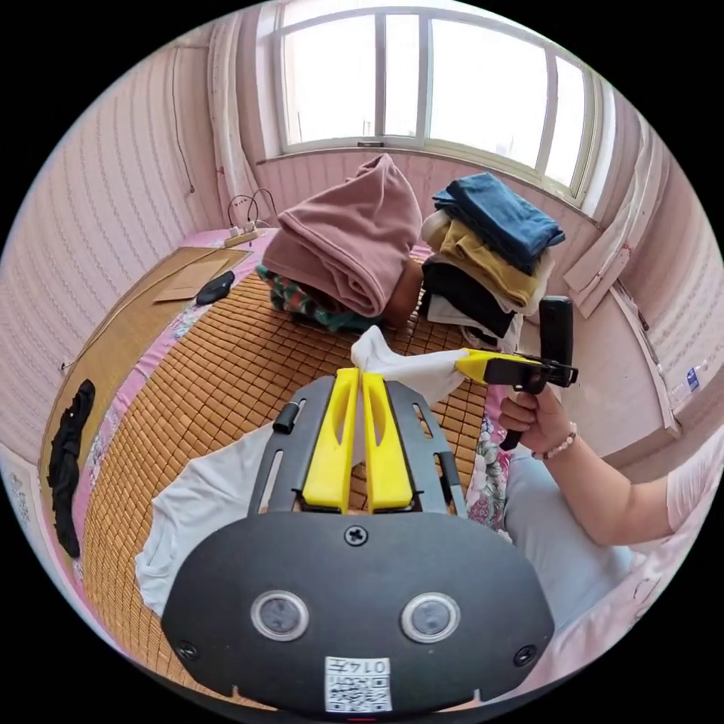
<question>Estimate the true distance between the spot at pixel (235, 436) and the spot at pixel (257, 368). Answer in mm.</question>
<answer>approximately 173 mm</answer>
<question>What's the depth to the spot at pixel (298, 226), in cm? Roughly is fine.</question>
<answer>approximately 31 cm</answer>
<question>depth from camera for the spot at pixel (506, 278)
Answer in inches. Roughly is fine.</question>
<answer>approximately 14 in</answer>
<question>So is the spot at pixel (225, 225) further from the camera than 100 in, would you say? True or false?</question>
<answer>false</answer>
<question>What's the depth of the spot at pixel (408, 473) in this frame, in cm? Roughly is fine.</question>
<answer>approximately 7 cm</answer>
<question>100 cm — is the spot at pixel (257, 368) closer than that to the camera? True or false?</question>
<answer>true</answer>
